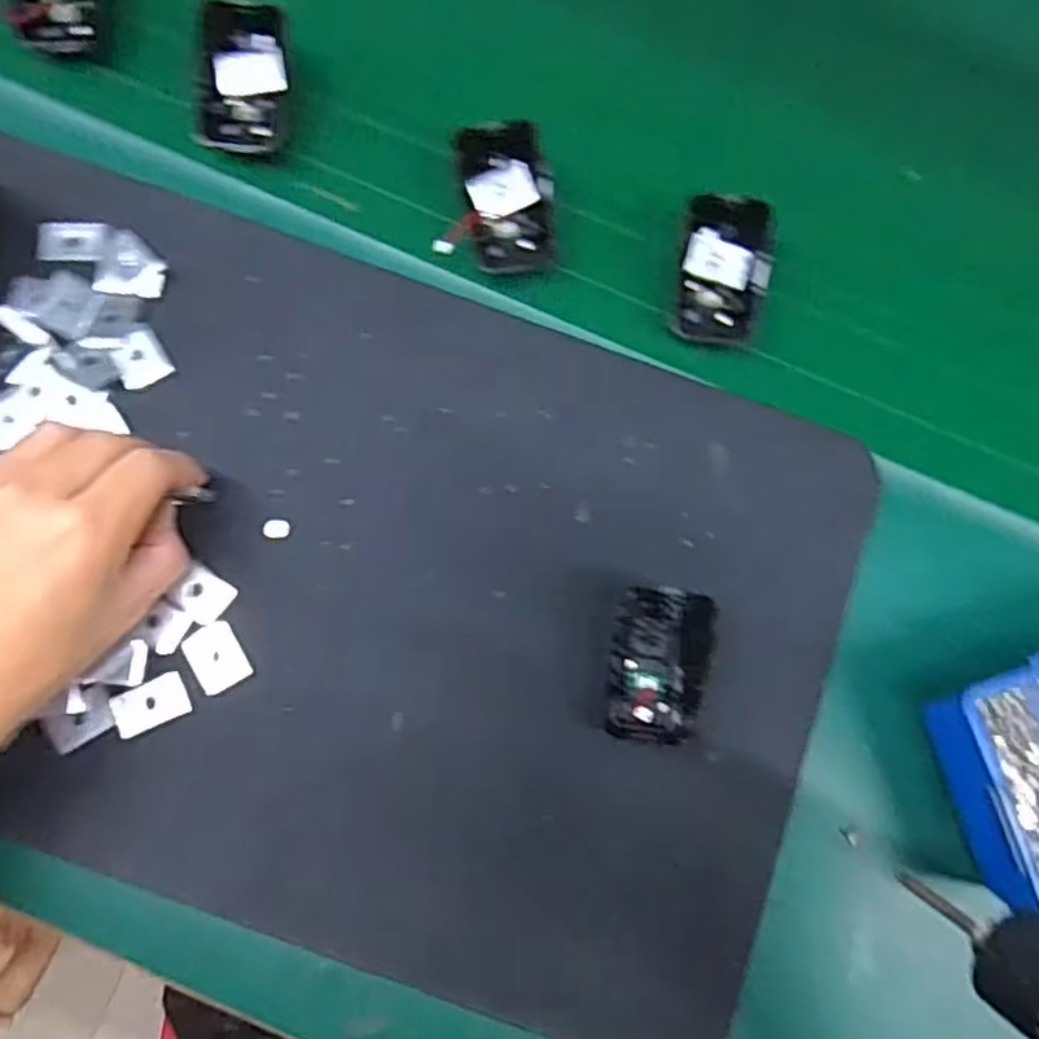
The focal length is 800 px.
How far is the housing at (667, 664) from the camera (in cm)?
35.4
